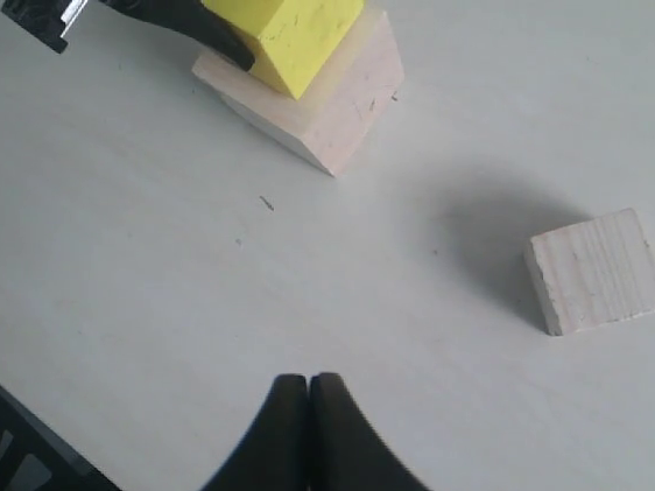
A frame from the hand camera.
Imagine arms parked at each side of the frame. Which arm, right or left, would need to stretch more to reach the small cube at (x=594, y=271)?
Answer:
Left
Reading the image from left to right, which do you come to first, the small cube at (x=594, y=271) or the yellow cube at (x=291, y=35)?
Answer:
The yellow cube
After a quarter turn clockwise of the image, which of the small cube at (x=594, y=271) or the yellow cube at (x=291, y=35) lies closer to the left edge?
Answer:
The small cube
